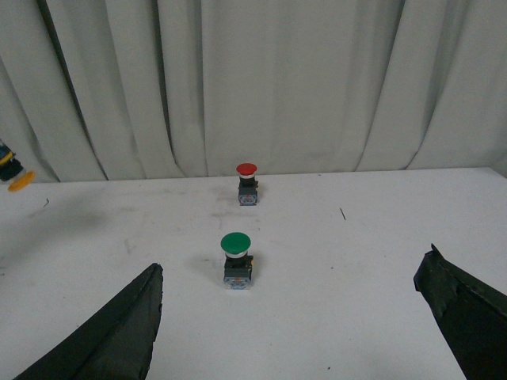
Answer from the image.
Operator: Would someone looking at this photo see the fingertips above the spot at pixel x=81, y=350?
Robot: Yes
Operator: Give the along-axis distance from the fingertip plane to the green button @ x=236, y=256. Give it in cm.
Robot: ~22.5 centimetres
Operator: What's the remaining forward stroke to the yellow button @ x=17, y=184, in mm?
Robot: ~286 millimetres
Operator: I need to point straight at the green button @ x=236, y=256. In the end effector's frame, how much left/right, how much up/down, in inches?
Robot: 1.2 inches to the left and 7.7 inches down
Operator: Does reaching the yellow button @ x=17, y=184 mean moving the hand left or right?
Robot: Left
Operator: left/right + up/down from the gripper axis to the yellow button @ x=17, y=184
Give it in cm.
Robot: 32.1 centimetres to the left and 12.6 centimetres down
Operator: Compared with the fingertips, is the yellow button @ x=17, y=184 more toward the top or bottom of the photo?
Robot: Top
